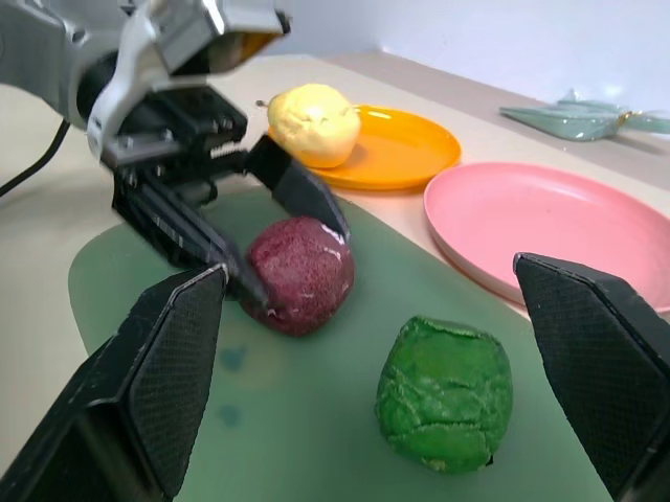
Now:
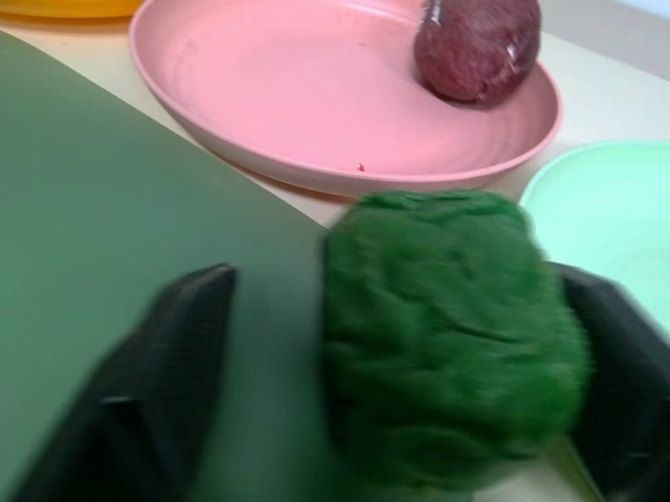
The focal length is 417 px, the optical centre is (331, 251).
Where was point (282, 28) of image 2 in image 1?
[492, 197]
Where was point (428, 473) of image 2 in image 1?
on the gripper
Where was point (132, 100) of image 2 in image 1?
[413, 239]
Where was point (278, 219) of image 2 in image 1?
[509, 317]
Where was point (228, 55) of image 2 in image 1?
[462, 215]
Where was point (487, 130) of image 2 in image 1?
[646, 281]
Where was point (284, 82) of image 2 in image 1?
[498, 234]
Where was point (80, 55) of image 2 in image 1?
[379, 209]
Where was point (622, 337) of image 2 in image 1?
on the gripper
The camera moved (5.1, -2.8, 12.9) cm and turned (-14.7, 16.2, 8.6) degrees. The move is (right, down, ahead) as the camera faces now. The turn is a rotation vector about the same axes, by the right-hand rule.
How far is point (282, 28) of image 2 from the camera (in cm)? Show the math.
In image 1: (492, 197)
Lens distortion: small
With the camera's turn undone = (492, 197) rotated by (14.7, -16.2, -8.6) degrees = (356, 73)
Disparity in x = 356 − 282 = 74 px
Pixels from centre = 356 − 331 = 25 px
Depth = (focal length × move right − pixels from centre × move ahead) / disparity = (417 × 5.1 − 25 × 12.9) / 74 = (2126.7 − 322.5) / 74 = 1804.2 / 74 = 24.4 cm
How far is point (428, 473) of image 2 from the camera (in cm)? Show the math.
In image 1: it moves with the camera, so can't triangulate
Estimated depth ≈ 6.5 cm
